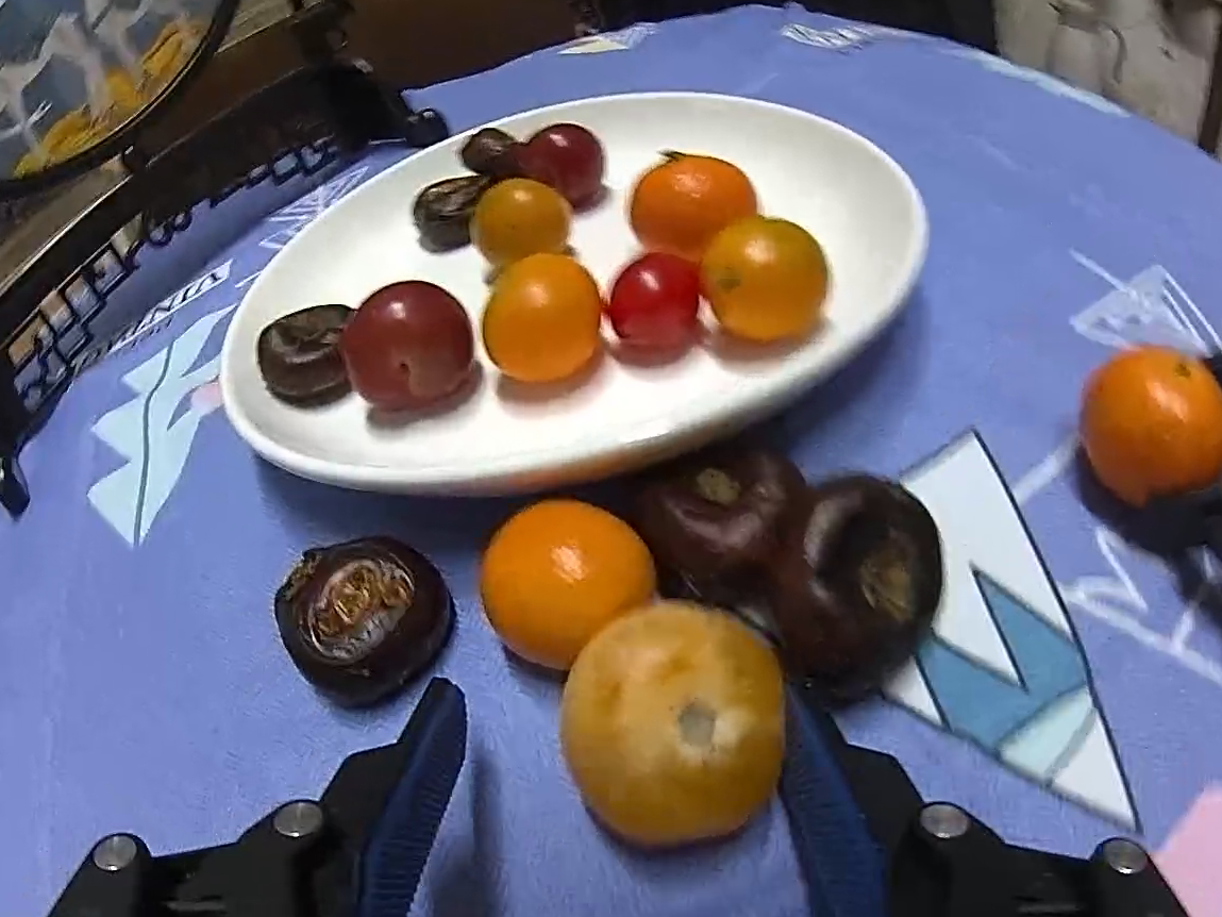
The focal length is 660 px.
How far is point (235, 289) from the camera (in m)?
0.317
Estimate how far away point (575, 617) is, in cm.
12.2
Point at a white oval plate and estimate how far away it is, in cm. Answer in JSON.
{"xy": [457, 443], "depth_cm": 18.1}
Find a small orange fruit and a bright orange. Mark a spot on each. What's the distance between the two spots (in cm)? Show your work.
Small orange fruit: at (564, 567), depth: about 12.5 cm
Bright orange: at (688, 198), depth: about 18.8 cm
Gap in the image plane: about 11.7 cm
Depth gap = 18.8 - 12.5 = 6.3 cm
Straight-line distance = sqrt(gap in the image plane^2 + depth gap^2) = sqrt(11.7^2 + 6.3^2) = 13.3 cm
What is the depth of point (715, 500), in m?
0.141
